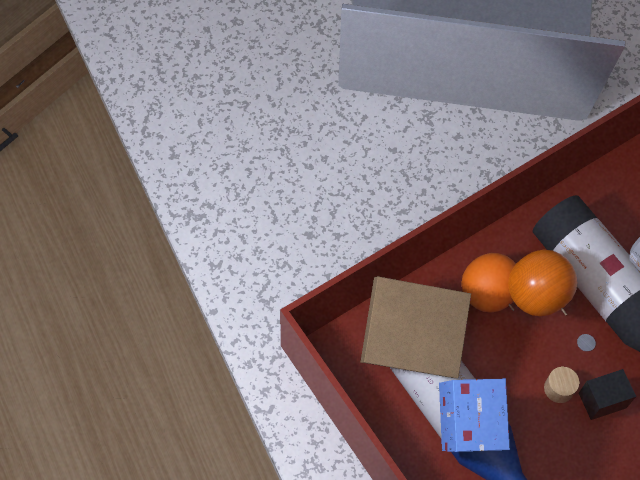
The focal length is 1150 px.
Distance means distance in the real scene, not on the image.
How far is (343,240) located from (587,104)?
38.4cm

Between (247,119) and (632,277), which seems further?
(247,119)

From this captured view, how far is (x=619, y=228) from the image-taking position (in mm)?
1550

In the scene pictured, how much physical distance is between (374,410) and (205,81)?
1.763 ft

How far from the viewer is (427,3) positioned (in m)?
1.698

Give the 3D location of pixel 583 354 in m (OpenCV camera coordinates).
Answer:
(0.335, 0.146, 1.469)

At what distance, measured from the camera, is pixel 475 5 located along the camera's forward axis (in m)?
1.698

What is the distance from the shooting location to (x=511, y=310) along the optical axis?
1.494 meters

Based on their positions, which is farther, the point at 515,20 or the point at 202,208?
the point at 515,20

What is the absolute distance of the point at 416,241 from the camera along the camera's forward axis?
4.683 ft

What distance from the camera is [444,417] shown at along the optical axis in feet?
4.319

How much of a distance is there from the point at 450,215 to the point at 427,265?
0.382ft

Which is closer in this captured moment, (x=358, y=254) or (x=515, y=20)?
(x=358, y=254)

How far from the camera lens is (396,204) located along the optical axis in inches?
61.50

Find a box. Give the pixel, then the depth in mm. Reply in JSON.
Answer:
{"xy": [474, 415], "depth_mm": 1274}

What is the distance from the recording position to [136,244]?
2.356 m

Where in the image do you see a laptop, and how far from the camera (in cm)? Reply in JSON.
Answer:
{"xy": [478, 53], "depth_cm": 148.5}

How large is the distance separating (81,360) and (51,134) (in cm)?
52.3

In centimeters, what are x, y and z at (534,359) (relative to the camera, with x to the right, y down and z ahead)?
(27.2, 15.2, 146.5)
